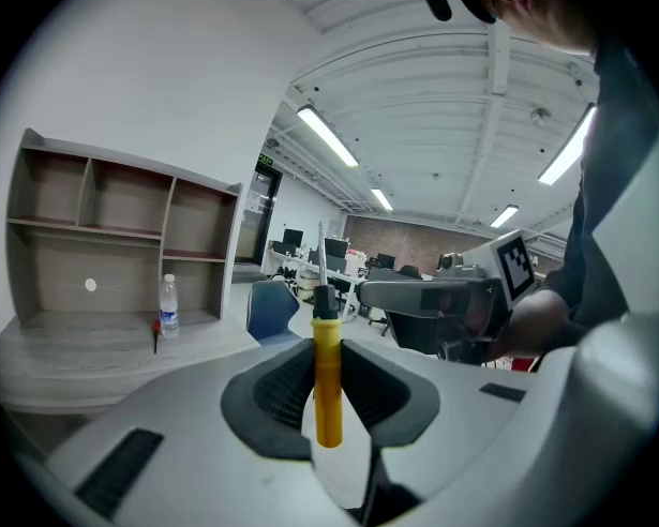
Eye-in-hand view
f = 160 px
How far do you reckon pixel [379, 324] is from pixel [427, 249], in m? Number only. 3.03
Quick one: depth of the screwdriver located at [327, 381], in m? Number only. 0.09
